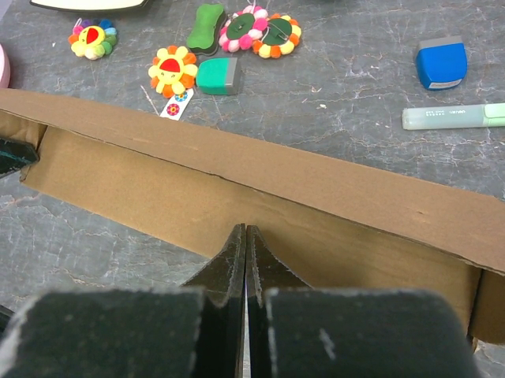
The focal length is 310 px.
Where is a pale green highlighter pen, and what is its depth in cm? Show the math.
Pixel: (465, 116)
Opposite edges: (453, 106), (454, 128)
Apparent size = √((454 − 453)² + (128 − 106)²) = 22 px
True size ≈ 2.2 cm
Distance = focal length × true size ÷ apparent size = 310 × 2.2 ÷ 22 = 31.0 cm
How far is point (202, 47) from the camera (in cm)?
40.3
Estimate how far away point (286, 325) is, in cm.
3.2
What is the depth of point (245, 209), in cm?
15.4
